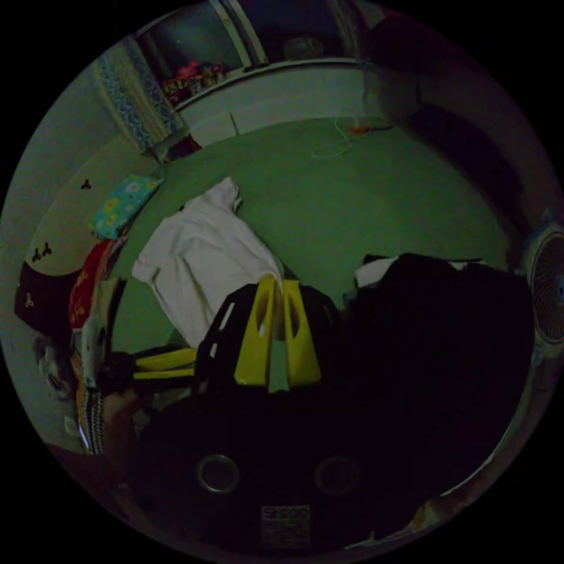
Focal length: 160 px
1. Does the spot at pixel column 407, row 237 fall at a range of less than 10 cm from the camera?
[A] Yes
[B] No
[B] No
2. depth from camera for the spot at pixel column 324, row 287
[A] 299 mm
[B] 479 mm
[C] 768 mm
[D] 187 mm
[A] 299 mm
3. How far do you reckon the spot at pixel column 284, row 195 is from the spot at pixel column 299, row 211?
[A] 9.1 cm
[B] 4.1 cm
[A] 9.1 cm
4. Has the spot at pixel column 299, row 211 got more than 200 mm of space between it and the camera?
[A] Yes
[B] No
[A] Yes
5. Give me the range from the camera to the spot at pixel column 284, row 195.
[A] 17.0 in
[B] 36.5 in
[A] 17.0 in
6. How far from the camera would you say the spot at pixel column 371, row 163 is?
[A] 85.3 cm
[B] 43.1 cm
[B] 43.1 cm
